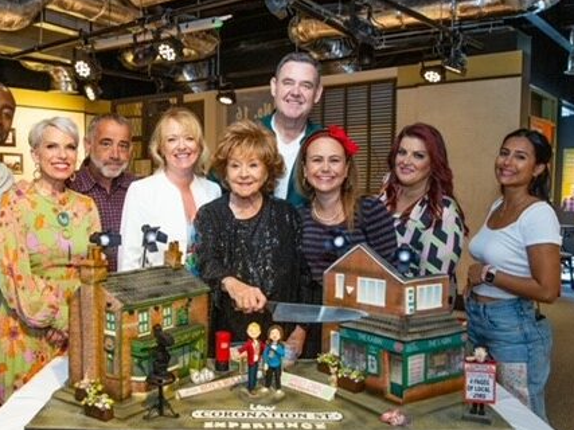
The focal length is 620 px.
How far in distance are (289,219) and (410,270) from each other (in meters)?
0.42

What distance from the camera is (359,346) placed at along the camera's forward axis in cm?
164

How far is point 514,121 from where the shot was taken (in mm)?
7122

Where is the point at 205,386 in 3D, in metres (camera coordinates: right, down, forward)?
(-0.22, 0.45, 1.60)

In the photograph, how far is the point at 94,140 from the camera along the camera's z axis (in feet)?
9.37

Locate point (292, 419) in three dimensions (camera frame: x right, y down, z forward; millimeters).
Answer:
(13, 477, 1415)

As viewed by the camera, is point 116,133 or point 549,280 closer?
point 549,280

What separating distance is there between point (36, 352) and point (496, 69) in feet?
21.3

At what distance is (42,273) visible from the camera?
2.04m

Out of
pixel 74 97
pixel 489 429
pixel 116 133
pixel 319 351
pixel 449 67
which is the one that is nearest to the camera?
pixel 489 429

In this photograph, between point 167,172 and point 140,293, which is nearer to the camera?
point 140,293

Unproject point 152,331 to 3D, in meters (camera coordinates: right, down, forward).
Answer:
(-0.34, 0.30, 1.54)

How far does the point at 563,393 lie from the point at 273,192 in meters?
3.44

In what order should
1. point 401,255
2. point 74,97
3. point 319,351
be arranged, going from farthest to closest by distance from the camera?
point 74,97
point 319,351
point 401,255

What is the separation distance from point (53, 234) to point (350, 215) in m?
1.01

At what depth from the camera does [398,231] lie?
224 centimetres

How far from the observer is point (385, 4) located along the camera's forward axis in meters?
5.90

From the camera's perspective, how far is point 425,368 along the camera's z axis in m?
1.56

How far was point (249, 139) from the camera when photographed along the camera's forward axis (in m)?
1.96

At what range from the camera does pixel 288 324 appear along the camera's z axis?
6.68ft

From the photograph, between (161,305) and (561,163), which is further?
(561,163)

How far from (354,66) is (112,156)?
18.8 feet

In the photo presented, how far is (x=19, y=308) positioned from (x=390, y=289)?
1199 mm
